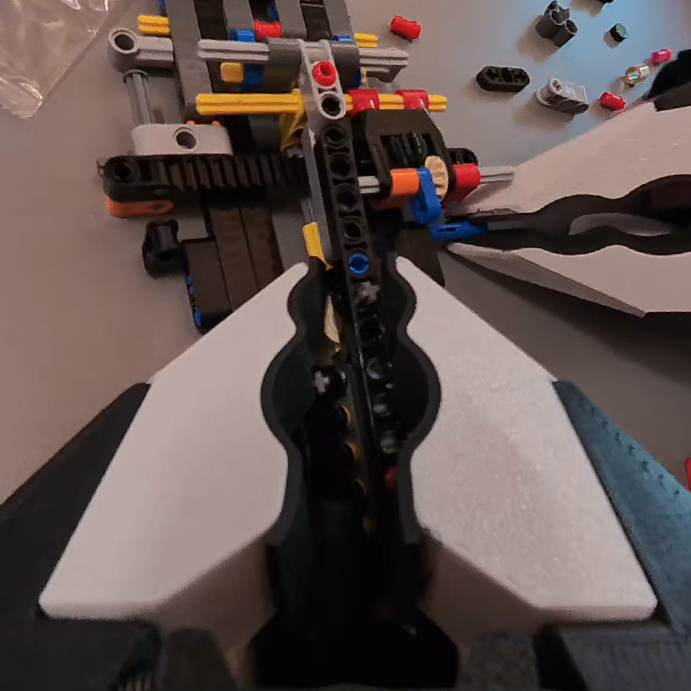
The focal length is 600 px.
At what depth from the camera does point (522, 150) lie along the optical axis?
0.725 feet

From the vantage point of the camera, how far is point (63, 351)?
135mm

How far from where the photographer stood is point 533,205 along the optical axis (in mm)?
173

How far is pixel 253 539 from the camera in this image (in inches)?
2.79

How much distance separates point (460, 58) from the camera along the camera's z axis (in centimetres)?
21.8

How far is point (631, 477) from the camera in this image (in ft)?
0.26

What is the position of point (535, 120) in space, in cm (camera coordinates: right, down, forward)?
(7.5, -8.9, 22.8)

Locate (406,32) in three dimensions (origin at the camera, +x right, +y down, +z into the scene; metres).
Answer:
(0.022, -0.109, 0.201)

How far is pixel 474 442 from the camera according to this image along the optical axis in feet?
0.27

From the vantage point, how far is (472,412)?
89 millimetres

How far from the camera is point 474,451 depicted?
82 mm
